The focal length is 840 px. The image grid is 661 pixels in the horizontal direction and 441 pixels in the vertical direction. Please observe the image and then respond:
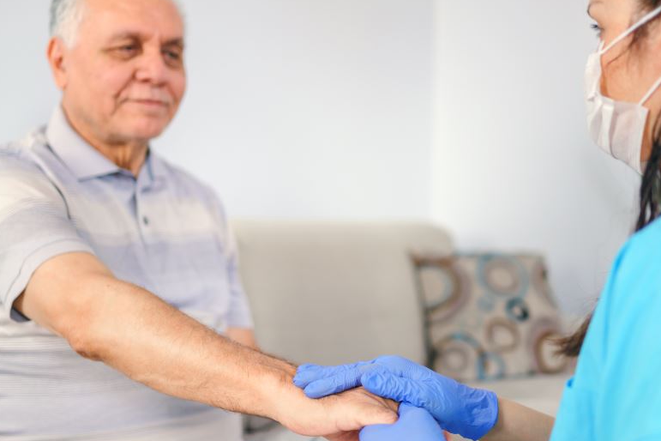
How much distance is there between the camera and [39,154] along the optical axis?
1.51 metres

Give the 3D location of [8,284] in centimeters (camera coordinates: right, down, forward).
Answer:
(-47, 9, 123)

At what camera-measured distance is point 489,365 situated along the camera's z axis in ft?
7.46

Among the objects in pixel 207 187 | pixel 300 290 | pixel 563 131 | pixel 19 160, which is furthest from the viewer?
pixel 563 131

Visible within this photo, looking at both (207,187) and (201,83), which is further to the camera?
(201,83)

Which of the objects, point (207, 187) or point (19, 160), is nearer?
point (19, 160)

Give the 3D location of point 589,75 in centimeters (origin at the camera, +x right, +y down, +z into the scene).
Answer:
(31, -18, 100)

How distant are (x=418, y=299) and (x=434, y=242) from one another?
28 centimetres

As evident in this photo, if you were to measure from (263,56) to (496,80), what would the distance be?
0.85 m

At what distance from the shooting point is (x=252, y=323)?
199 centimetres

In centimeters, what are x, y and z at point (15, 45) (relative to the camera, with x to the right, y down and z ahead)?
(-76, -42, 204)

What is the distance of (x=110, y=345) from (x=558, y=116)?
1.90 metres

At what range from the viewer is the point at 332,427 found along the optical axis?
3.47 feet

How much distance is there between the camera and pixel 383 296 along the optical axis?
2.29m

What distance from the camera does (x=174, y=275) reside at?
158cm

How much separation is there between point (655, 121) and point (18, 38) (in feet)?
5.46

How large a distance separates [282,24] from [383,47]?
0.44m

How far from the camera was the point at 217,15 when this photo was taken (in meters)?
2.44

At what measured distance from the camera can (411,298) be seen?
234 centimetres

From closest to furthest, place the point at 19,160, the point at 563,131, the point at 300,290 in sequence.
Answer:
the point at 19,160 → the point at 300,290 → the point at 563,131

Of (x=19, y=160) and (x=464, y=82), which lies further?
(x=464, y=82)

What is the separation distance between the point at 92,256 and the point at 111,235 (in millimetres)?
269

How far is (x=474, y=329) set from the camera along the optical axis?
7.59 ft
